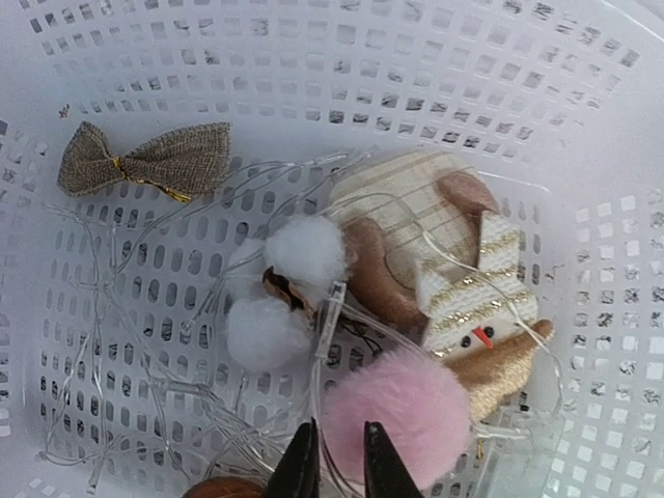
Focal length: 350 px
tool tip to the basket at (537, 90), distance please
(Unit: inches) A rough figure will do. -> It measures 6 inches.
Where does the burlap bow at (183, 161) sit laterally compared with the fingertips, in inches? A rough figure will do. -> Estimate: 3 inches to the left.
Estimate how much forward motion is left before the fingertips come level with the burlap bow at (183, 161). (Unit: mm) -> 82 millimetres.
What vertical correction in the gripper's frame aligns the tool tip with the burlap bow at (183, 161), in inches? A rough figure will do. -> Go 3 inches up.
